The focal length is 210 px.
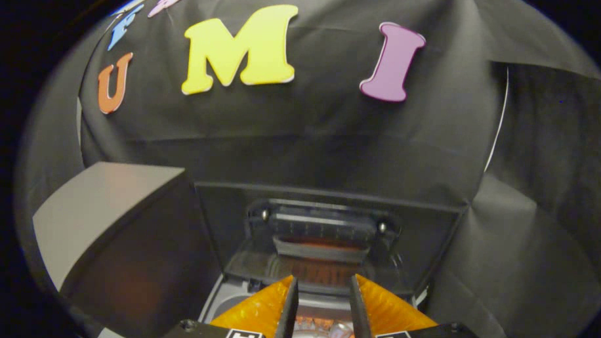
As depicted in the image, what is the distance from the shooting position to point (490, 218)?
0.39 meters

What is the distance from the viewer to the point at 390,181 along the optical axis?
59.5cm

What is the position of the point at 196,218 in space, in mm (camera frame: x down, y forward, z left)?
(96, 350, 197)

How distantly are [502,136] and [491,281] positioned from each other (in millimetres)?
479

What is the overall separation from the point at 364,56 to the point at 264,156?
44.8 cm

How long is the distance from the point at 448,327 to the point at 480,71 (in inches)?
28.41

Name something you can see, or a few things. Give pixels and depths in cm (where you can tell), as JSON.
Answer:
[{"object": "grey box-like block", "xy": [102, 212]}, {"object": "washing machine", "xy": [220, 304], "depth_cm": 27.4}, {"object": "shiny drum", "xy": [331, 332]}]

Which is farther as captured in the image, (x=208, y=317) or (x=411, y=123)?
(x=411, y=123)

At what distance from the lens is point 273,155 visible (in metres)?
0.64

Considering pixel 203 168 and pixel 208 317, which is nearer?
pixel 208 317

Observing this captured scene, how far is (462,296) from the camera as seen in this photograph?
1.279 feet

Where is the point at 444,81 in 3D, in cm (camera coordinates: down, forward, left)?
(-30.9, 45.0, -39.0)

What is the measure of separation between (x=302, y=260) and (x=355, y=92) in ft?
1.63

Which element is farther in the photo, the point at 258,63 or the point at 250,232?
the point at 258,63

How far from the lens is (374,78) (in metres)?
0.51

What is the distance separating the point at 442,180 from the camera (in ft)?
1.73

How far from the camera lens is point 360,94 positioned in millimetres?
539

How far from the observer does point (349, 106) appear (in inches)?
21.96
